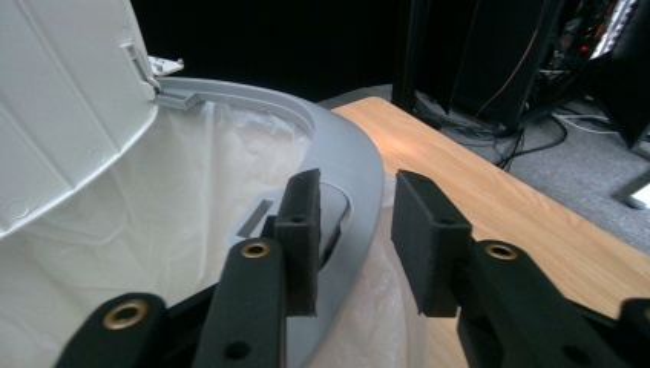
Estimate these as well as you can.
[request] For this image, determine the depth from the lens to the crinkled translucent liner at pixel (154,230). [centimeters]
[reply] It's about 26.6 centimetres away.
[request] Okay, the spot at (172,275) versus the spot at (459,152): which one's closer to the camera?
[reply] Should be the spot at (172,275).
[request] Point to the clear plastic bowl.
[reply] This image doesn't seem to have a clear plastic bowl in it.
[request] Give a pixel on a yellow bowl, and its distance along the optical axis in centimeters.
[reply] I don't see a yellow bowl.
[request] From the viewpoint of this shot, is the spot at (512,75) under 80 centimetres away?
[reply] no
